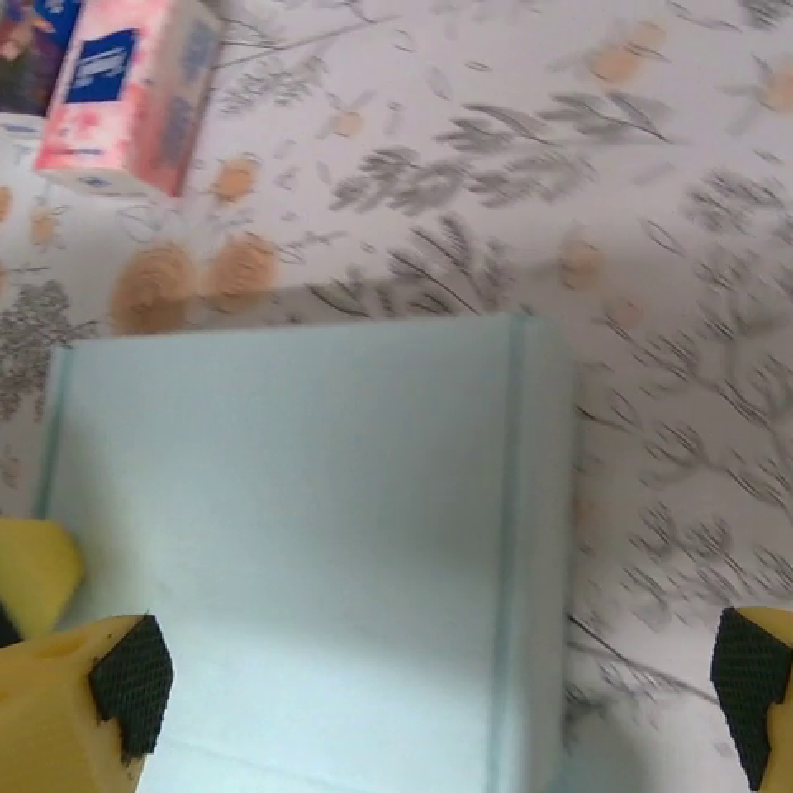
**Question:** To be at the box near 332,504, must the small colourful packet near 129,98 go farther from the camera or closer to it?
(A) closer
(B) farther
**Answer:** A

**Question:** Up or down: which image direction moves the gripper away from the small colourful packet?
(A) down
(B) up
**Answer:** A

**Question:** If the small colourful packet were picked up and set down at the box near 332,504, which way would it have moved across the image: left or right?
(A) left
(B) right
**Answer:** B

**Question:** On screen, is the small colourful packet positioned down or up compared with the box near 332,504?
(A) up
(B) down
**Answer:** A

